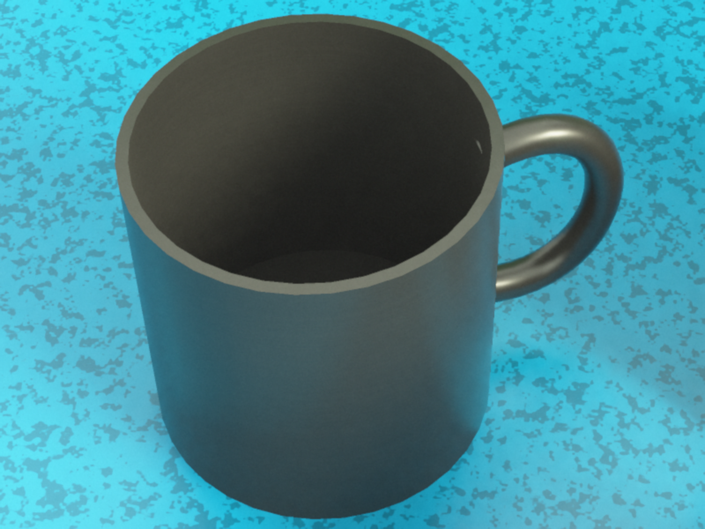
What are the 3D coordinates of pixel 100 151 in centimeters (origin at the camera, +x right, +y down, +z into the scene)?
(-7.6, -3.4, 51.5)

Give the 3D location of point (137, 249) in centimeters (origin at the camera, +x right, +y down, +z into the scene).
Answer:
(-4.9, -0.3, 38.6)

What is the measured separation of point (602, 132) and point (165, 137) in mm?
107

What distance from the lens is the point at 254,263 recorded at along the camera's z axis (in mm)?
479

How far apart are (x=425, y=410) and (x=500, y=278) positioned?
2.12 inches

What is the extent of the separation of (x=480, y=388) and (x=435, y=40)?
153 millimetres

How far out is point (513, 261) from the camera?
0.450 metres

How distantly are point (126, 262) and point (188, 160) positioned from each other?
2.58 inches

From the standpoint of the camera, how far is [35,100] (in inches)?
20.89

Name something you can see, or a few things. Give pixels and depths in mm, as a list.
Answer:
- mug (329, 201): 467 mm

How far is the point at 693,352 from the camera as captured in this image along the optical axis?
461 millimetres

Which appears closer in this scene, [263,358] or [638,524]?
[263,358]

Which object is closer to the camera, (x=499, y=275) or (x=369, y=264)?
(x=499, y=275)

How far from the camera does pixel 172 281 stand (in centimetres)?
37.6

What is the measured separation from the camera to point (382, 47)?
41.8 centimetres

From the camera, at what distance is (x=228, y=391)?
0.396 m

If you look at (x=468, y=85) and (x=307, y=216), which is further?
(x=307, y=216)

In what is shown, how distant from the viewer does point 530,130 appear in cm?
40.6
